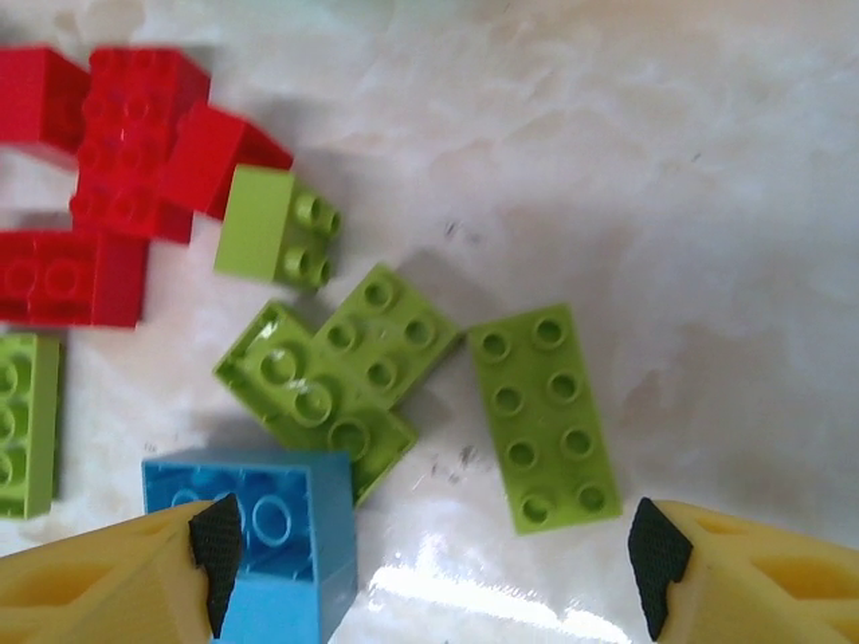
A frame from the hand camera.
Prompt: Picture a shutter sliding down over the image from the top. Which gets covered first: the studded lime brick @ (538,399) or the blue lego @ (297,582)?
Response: the studded lime brick

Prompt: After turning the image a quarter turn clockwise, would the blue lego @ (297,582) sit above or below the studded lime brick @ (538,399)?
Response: above

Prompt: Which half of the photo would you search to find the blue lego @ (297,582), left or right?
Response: left

